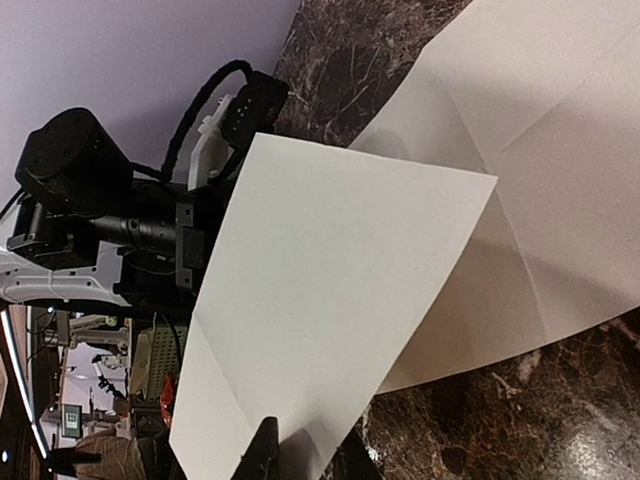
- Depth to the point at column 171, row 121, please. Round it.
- Looks like 53 centimetres.
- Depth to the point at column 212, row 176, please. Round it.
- Looks like 25 centimetres.
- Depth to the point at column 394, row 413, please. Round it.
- Looks like 21 centimetres.
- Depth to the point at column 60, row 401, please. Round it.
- Looks like 274 centimetres.
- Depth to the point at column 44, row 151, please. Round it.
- Looks like 19 centimetres.
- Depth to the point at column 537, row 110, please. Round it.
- Looks like 15 centimetres.
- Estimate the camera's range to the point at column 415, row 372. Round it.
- That's 20 centimetres.
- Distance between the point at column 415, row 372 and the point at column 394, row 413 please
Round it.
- roughly 3 centimetres
